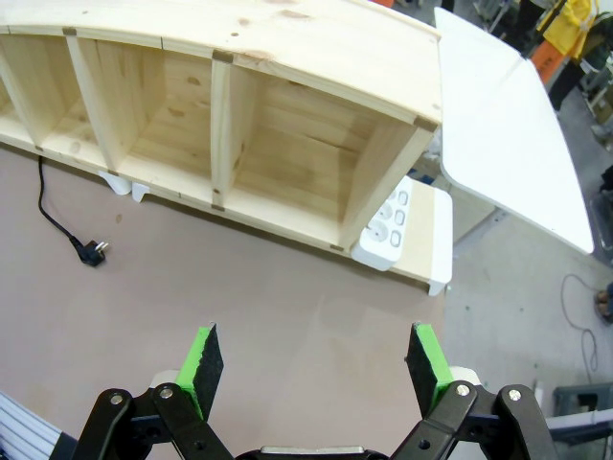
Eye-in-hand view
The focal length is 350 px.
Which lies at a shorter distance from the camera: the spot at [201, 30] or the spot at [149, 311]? the spot at [201, 30]
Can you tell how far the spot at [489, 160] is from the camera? 847 mm
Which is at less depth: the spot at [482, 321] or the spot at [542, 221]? the spot at [542, 221]
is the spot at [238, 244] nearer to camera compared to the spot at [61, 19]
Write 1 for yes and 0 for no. 0
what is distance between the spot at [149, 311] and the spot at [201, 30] 389 mm
